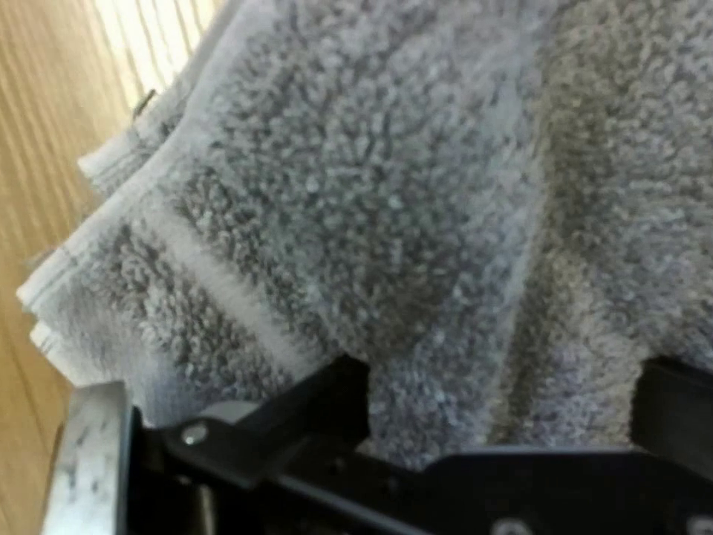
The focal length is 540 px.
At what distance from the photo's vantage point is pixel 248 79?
115 mm

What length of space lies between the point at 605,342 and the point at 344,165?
0.240 feet

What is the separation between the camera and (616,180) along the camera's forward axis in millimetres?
113

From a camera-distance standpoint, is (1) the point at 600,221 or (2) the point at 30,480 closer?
(1) the point at 600,221

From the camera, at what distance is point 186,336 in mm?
132

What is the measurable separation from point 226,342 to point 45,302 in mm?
43

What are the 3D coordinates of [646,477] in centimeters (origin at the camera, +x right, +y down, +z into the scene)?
(4.7, 3.4, 8.6)

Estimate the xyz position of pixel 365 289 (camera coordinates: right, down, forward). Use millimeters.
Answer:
(2, 5, 126)

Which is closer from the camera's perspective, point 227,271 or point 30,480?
point 227,271

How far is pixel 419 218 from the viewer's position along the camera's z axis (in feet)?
0.386

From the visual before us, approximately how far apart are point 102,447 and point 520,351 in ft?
0.292

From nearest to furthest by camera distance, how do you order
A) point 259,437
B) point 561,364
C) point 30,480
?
point 259,437 < point 561,364 < point 30,480

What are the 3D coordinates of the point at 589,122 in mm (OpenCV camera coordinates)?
(49, -31, 112)

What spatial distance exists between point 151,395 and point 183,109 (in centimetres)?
6.8

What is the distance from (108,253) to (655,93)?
0.406ft

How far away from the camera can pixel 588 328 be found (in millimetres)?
125

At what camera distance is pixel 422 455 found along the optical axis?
0.285 ft

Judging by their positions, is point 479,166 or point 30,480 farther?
point 30,480

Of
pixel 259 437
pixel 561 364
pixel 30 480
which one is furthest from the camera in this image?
pixel 30 480

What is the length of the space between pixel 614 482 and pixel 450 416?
0.049 meters

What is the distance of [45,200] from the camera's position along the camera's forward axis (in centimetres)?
13.4

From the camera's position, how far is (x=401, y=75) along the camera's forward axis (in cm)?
10.9

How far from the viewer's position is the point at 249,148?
0.118 m
